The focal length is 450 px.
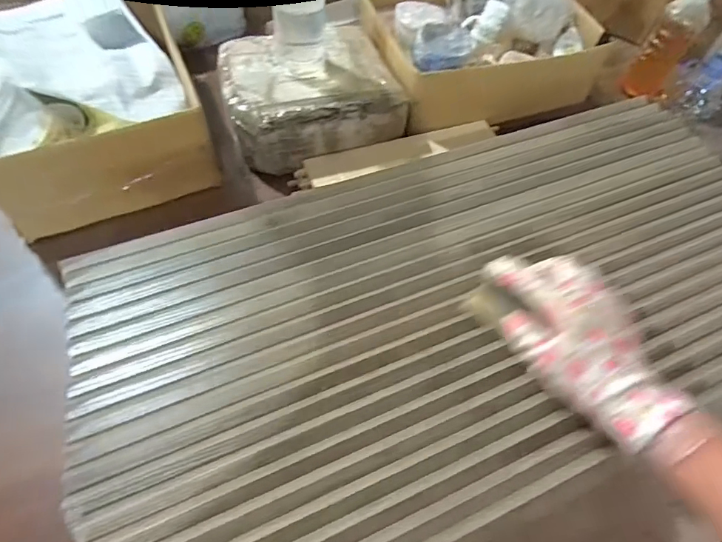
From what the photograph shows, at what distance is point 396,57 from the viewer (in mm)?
617

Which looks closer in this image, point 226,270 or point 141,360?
point 141,360

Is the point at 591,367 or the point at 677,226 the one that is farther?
the point at 677,226

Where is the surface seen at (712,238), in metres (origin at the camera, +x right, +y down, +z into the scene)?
(0.375, -0.034, 0.485)

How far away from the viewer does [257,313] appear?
1.354 feet

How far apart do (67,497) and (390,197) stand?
39.0 cm

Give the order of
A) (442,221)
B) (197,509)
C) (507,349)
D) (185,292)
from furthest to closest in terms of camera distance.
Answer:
(442,221), (185,292), (507,349), (197,509)

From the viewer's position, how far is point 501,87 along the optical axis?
0.670 meters

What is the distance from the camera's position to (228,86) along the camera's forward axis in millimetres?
579

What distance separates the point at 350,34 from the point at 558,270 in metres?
0.485

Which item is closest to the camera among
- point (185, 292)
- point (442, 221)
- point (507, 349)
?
point (507, 349)

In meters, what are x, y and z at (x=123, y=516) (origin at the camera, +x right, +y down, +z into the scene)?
(-0.168, 0.174, 0.322)

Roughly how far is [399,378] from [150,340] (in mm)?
222

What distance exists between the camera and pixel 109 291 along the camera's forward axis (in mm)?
423

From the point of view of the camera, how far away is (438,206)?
19.76 inches

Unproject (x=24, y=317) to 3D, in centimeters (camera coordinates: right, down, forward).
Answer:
(-47.1, 6.5, 63.5)

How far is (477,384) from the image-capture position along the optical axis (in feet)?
1.235

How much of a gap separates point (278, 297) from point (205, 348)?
0.077m

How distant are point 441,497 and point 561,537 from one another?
9.9 cm

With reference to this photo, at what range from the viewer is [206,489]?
33.9cm

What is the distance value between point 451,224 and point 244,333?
0.242 metres

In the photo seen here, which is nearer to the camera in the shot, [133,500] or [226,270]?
[133,500]

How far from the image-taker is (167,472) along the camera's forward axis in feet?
1.133
